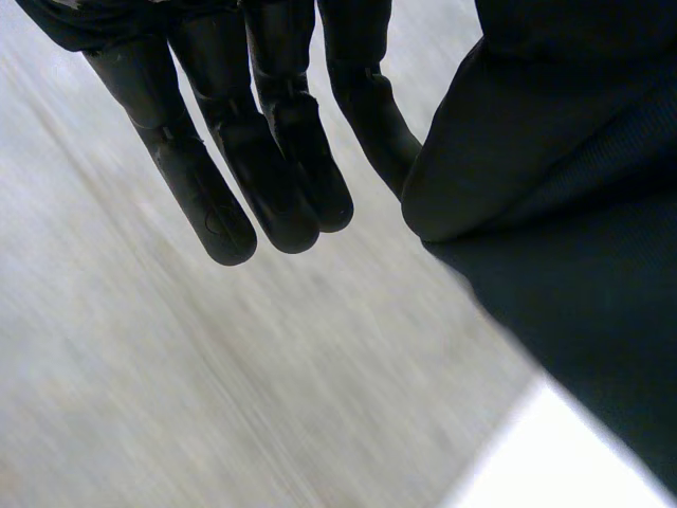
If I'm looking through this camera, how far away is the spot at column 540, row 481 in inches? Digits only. 21
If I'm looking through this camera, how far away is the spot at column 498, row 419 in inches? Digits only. 28
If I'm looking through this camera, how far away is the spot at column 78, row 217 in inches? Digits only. 23
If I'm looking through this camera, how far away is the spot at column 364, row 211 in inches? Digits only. 31
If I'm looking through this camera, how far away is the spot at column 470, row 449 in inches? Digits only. 26
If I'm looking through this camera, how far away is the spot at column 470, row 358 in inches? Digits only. 29
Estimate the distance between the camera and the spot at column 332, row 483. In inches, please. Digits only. 22
